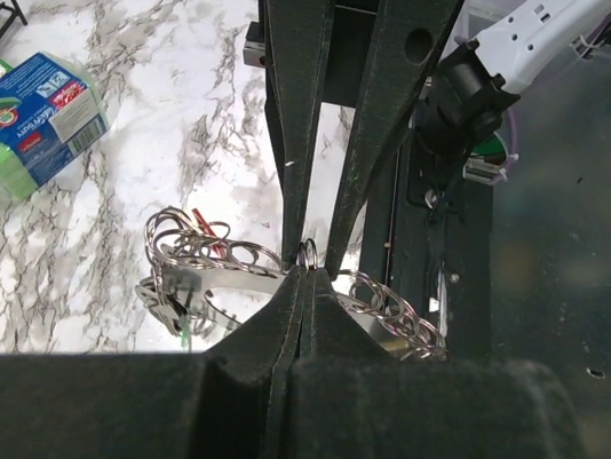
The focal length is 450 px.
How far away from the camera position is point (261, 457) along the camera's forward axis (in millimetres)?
60

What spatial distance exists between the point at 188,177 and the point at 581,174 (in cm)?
53.1

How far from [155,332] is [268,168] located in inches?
8.38

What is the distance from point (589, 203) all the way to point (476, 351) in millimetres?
287

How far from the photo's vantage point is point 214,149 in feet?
1.687

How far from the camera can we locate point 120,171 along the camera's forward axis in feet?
1.587

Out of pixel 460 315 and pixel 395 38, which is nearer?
pixel 395 38

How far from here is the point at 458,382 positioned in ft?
0.105

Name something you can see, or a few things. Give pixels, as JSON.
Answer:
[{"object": "thin silver keyring", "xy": [308, 251]}]

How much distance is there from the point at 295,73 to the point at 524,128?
23.16 inches

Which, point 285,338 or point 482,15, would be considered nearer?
point 285,338

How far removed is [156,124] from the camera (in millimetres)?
512

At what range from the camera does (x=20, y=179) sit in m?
0.426

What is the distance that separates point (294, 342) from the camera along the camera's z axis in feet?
0.279

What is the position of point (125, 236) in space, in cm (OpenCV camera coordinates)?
(-18.1, 0.7, 46.0)

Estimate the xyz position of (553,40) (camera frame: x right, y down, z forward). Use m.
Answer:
(0.230, -0.176, 0.398)

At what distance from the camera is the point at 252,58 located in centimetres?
19.0

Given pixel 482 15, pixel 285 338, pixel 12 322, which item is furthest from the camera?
pixel 482 15
